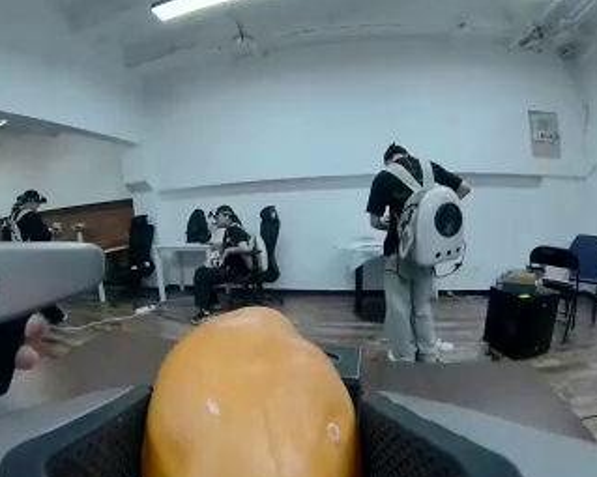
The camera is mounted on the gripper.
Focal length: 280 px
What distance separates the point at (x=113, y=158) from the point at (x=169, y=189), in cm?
Approximately 132.9 cm.

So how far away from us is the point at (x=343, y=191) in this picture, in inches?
Approximately 148.1 in.

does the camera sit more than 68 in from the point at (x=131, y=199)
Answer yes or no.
Yes.

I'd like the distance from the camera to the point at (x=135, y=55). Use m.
Approximately 3.347 m.

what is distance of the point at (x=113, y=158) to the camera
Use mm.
Approximately 4139 mm.

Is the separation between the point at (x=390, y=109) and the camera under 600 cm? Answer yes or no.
Yes.

